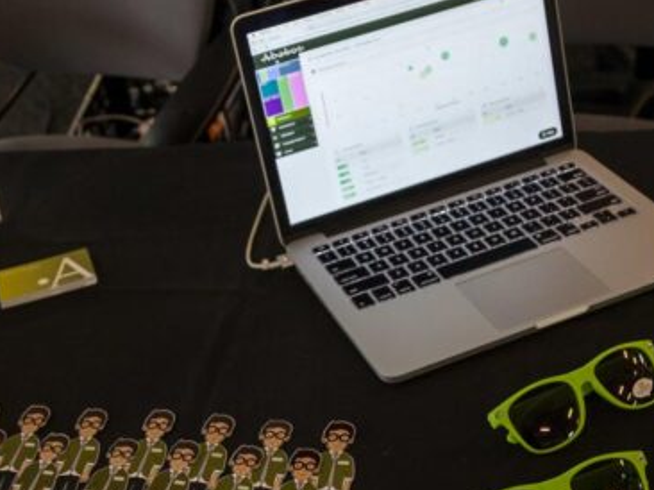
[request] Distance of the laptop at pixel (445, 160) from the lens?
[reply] Approx. 125.8cm.
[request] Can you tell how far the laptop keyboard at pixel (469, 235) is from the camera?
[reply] Approx. 121.3cm.
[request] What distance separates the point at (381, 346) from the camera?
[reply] Approx. 110.2cm.
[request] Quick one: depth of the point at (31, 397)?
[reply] Approx. 111.8cm.
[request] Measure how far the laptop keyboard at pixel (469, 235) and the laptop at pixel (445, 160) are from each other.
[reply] Approx. 8.5cm.
